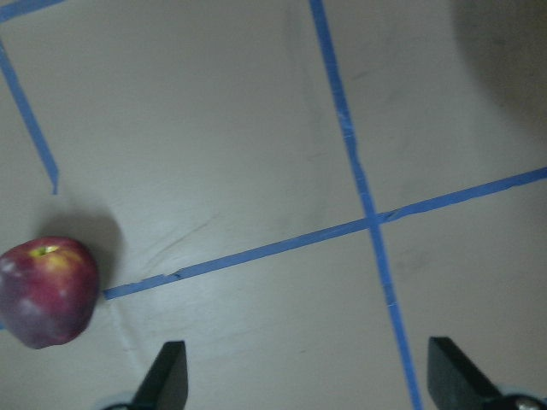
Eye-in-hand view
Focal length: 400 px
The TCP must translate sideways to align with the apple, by 18.7 cm left.
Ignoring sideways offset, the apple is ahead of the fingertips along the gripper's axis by 14.1 cm.
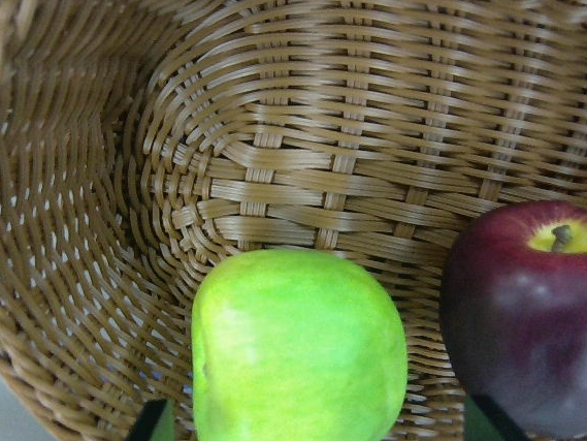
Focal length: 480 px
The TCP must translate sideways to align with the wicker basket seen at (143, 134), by 6.7 cm left.
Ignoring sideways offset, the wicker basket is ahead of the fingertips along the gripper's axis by 4.1 cm.
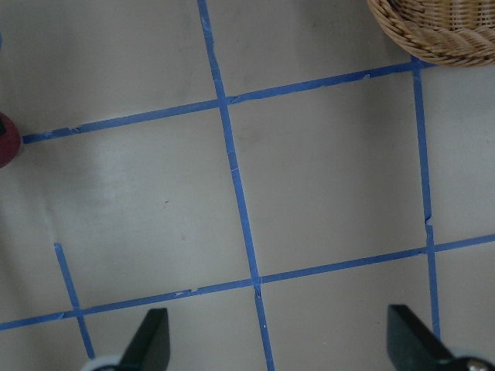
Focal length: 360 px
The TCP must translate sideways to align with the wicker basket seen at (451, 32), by 21.2 cm right.
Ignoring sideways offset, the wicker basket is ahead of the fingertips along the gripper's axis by 26.4 cm.
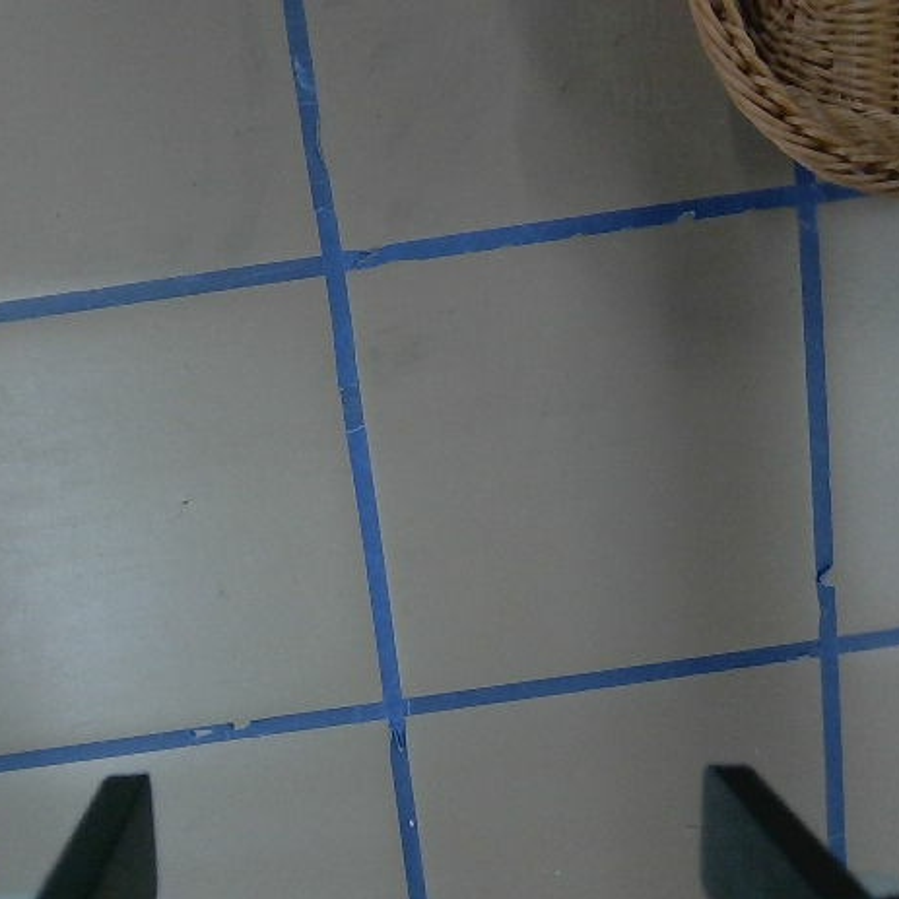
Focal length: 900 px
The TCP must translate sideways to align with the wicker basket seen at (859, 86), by 22.1 cm right.
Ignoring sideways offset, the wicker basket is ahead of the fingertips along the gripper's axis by 28.5 cm.
